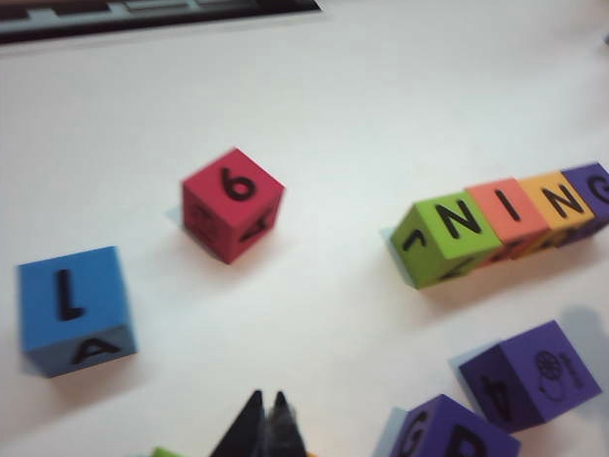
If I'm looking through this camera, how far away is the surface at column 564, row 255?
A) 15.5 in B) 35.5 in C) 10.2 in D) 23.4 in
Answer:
A) 15.5 in
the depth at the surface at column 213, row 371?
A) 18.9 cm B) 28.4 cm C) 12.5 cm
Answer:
B) 28.4 cm
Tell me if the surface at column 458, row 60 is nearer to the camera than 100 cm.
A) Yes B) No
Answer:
A) Yes
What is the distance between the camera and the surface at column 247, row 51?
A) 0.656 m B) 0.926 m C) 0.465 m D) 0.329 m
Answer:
C) 0.465 m
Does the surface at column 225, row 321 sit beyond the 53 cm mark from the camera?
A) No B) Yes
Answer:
A) No
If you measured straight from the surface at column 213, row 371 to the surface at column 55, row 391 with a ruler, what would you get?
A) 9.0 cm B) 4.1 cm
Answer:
A) 9.0 cm
